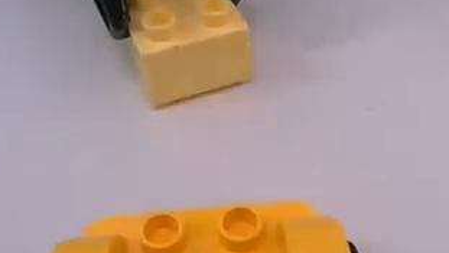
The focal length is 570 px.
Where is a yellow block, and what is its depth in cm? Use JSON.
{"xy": [188, 33], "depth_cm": 16.1}
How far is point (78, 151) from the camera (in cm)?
16.1
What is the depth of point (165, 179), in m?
0.155
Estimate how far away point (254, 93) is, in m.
0.176
